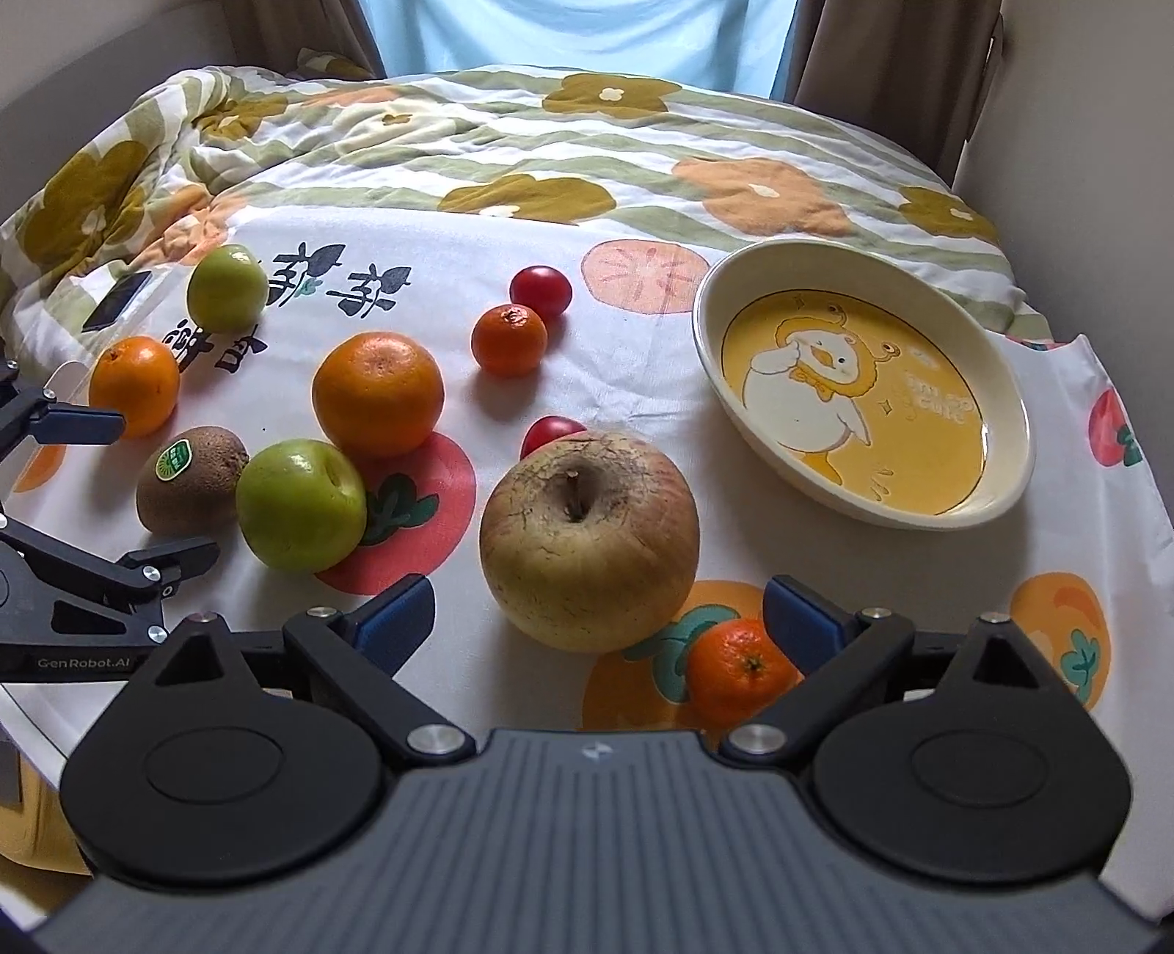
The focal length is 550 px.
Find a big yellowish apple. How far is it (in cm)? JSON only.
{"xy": [587, 538], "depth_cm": 15.2}
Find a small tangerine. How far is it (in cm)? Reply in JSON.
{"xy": [737, 668], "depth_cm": 16.2}
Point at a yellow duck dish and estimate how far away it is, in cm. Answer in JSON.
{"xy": [1021, 433], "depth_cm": 22.6}
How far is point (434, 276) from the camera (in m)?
0.316
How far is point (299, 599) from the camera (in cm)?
19.4
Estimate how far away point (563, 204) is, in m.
0.690
